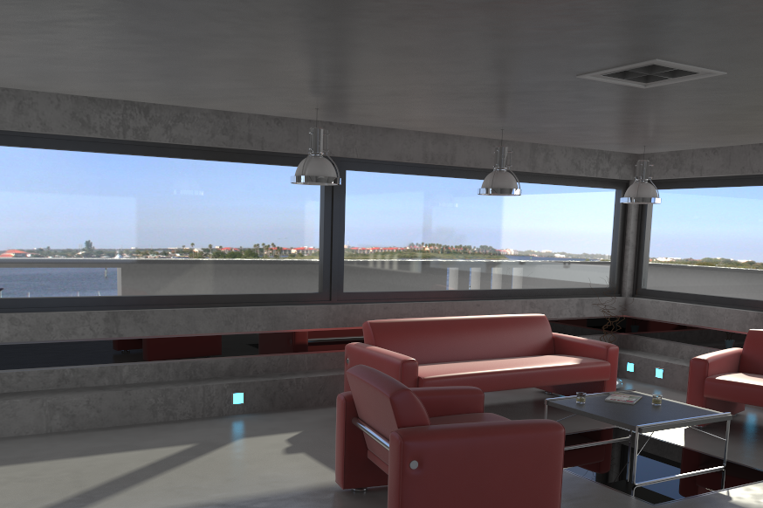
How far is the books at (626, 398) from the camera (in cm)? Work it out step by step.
Edges: (607, 396), (639, 399)
Real size ≈ 27.0 cm
Apparent size = sqrt((639 - 607)^2 + (399 - 396)^2) = 32 px
Focal length ≈ 770 px
Distance from the camera = focal length * real size / apparent size = 770 * 27.0 / 32 = 649.7 cm
